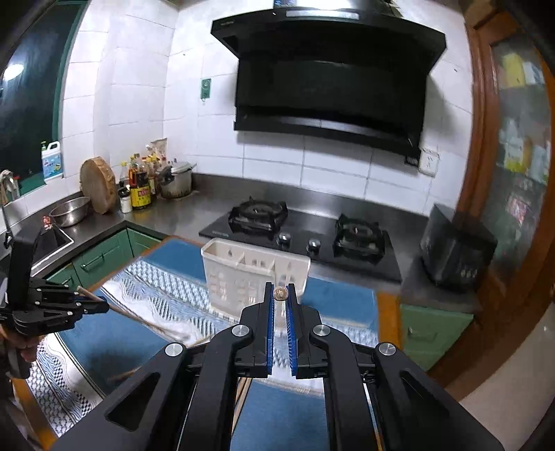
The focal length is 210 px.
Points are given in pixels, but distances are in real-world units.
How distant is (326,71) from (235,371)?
1.018 m

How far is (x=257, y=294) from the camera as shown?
36.6 cm

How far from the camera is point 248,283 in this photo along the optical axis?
0.360 meters

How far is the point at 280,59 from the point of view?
730 millimetres

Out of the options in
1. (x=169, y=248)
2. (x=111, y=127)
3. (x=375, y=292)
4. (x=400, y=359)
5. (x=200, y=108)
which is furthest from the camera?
(x=200, y=108)

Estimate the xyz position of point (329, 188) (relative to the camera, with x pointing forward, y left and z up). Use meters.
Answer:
(1.026, -0.262, 0.240)

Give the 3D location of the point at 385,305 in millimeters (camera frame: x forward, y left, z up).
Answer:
(484, -284, -180)

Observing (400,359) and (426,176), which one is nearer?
(400,359)

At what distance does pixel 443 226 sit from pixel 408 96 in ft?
1.851

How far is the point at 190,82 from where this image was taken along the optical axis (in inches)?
38.82

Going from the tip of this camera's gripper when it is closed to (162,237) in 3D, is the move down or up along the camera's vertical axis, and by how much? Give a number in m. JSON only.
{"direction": "up", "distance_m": 0.034}

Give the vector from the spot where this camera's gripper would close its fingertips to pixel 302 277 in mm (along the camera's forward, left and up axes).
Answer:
(249, -45, -37)

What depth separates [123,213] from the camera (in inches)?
35.76

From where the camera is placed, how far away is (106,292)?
408 mm

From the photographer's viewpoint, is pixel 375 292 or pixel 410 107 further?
pixel 410 107

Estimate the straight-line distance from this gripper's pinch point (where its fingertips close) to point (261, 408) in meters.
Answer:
0.260

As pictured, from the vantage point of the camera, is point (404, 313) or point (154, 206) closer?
point (404, 313)

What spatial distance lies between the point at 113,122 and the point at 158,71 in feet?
1.557

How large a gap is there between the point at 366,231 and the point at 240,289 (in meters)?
0.627

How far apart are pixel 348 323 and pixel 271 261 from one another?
22.2 cm

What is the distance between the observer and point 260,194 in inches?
44.40

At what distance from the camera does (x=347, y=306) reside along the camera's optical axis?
0.475m

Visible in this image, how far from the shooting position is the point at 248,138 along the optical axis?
1047 mm

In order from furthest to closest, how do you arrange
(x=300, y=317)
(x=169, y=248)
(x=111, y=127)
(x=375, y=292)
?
(x=111, y=127) > (x=169, y=248) > (x=375, y=292) > (x=300, y=317)

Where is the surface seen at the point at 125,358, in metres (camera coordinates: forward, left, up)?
(0.277, 0.285, -0.229)

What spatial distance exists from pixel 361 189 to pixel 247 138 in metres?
0.642

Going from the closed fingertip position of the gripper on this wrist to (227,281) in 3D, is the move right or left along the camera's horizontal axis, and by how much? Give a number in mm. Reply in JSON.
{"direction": "left", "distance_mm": 90}
